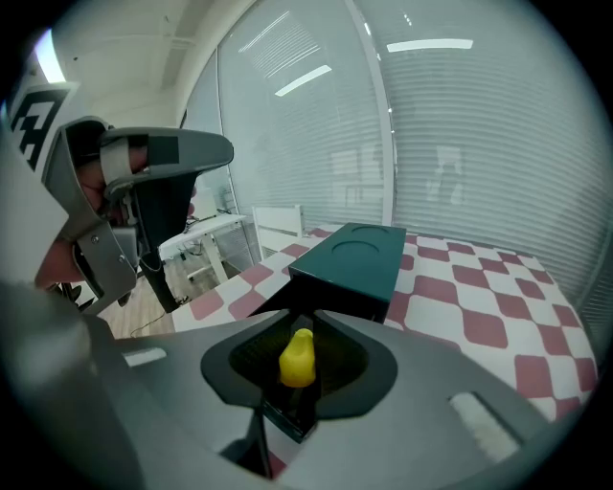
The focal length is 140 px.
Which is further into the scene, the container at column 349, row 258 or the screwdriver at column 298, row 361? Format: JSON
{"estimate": "container"}
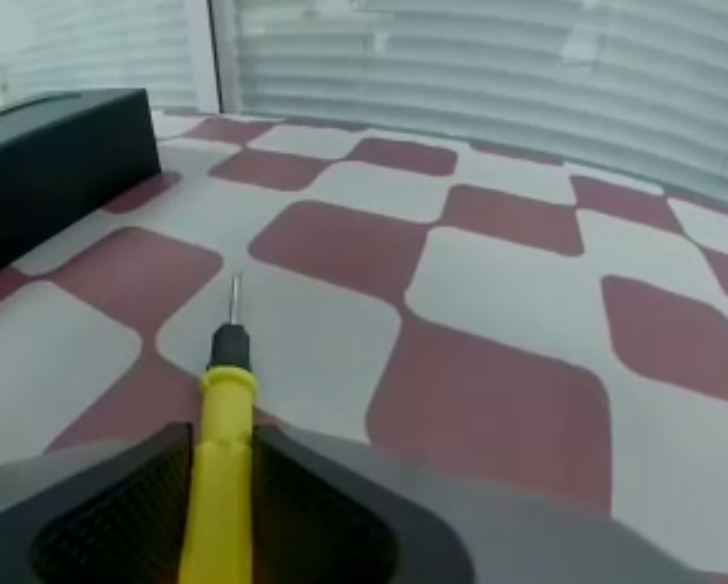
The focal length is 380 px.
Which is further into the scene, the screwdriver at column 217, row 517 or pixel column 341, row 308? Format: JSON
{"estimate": "pixel column 341, row 308"}
